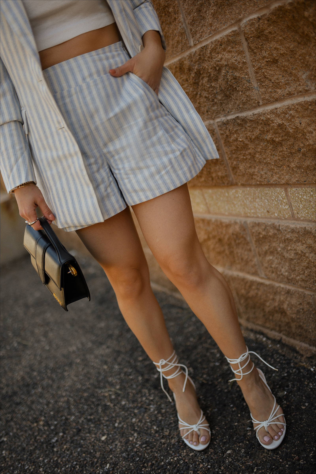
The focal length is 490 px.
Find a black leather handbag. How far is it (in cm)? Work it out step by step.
Pixel: (55, 265)
Endpoints: (27, 224), (76, 300)
Size in pixels = √((76 − 27)² + (300 − 224)²) = 90 px
Actual size ≈ 18.9 cm
Distance = focal length × actual size / size in pixels = 490 × 18.9 / 90 = 102.9 cm
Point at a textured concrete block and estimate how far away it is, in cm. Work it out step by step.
Pixel: (216, 77)
Endpoints: (204, 46), (230, 111)
Size in pixels = √((230 − 204)² + (111 − 46)²) = 70 px
Actual size ≈ 17.1 cm
Distance = focal length × actual size / size in pixels = 490 × 17.1 / 70 = 119.7 cm
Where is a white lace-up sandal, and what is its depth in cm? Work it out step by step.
Pixel: (273, 409)
Endpoints: (246, 346), (278, 445)
Size in pixels = √((278 − 246)² + (445 − 346)²) = 104 px
Actual size ≈ 23.3 cm
Distance = focal length × actual size / size in pixels = 490 × 23.3 / 104 = 109.8 cm
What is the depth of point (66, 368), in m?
1.594
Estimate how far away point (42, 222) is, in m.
1.035
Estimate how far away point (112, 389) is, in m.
1.434
